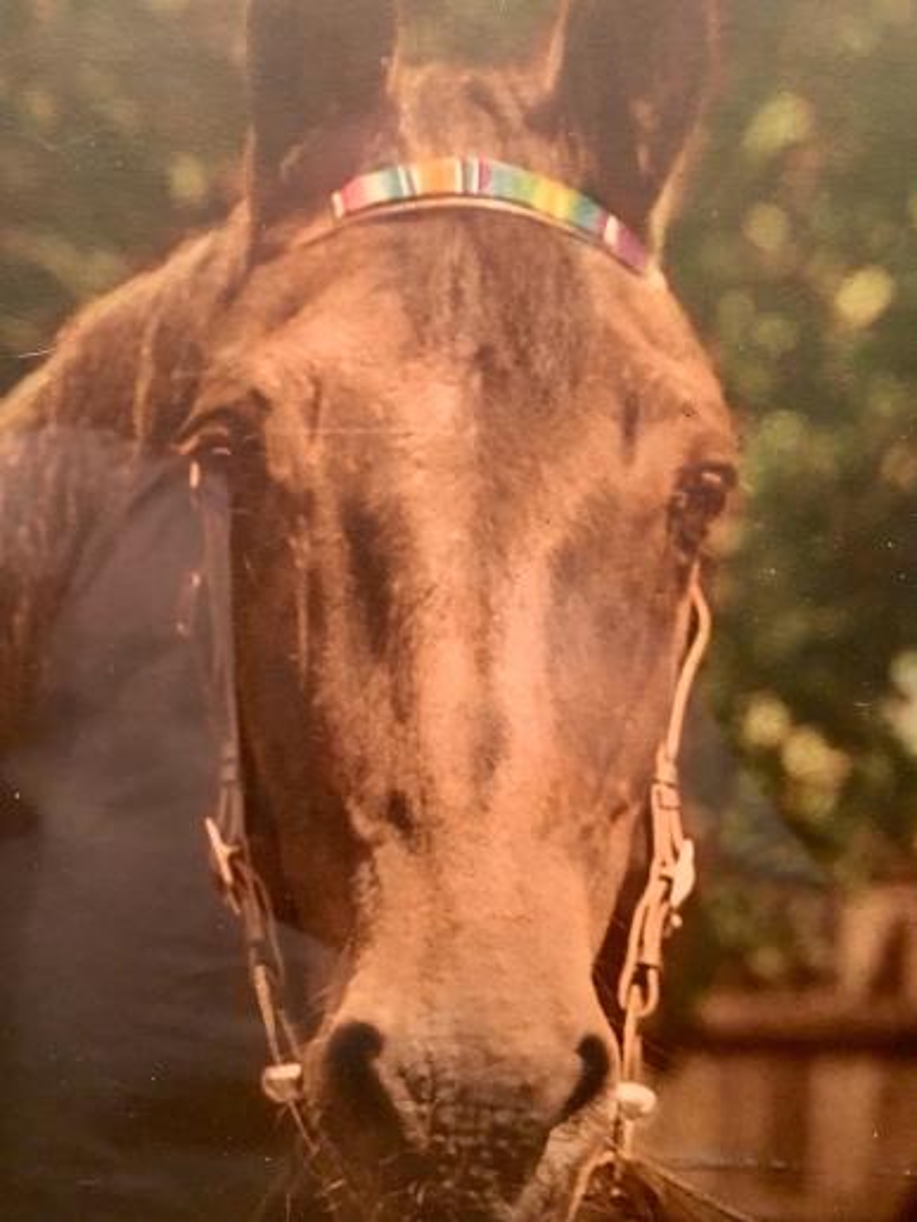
1. Estimate the camera's range to the colorful striped browband. [feet]
4.5 feet
2. What's the distance between the colorful striped browband seen at x=501, y=193 and the spot at pixel x=344, y=62 (feet)?
0.4 feet
3. Along the viewing direction, how far away is the metal buckle seen at x=223, y=865 (feet)?
4.5 feet
4. The spot at pixel x=290, y=228 from the metal buckle seen at x=223, y=865, distance (feet)?
1.2 feet
5. Estimate the distance between the camera and the spot at pixel x=676, y=252. [feet]
4.6 feet
